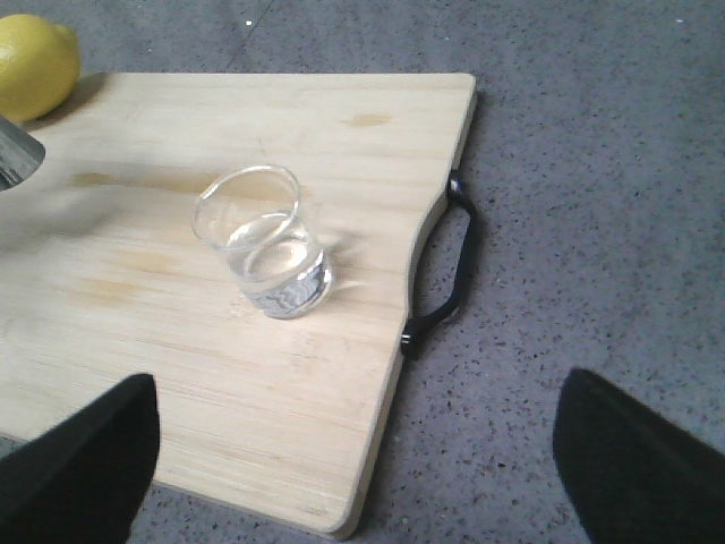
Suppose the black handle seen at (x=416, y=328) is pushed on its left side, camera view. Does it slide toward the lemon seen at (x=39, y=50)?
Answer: no
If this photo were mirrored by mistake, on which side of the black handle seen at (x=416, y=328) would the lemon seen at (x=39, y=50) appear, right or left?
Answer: right
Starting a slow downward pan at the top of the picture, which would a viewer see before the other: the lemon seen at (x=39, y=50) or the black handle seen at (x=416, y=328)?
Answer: the lemon
